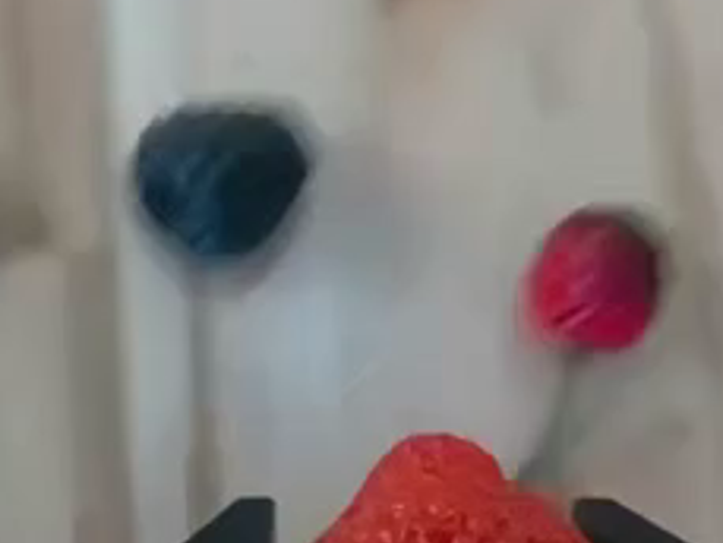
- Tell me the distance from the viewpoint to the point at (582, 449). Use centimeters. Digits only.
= 15.6
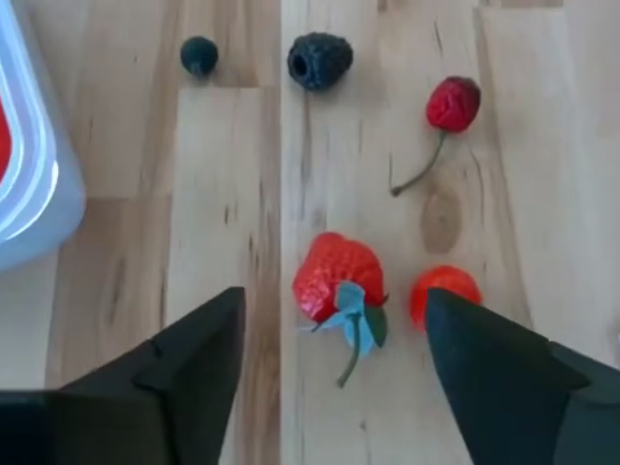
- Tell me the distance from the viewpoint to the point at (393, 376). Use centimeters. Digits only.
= 15.9
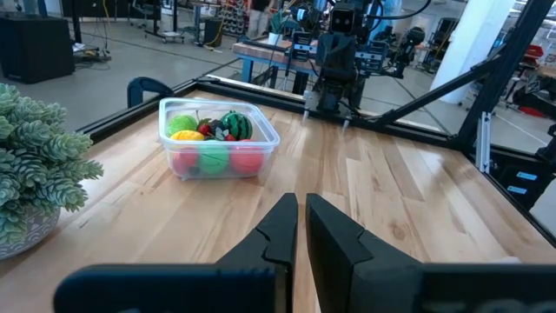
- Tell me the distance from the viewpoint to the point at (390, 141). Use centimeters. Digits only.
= 69.3
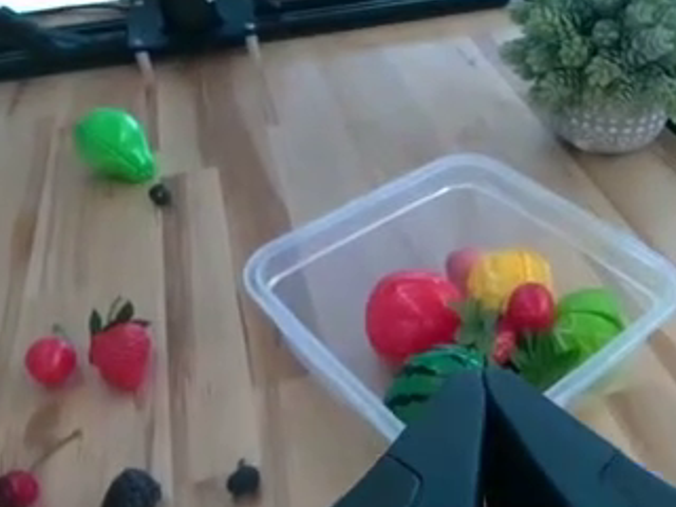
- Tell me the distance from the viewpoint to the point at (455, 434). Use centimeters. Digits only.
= 7.8
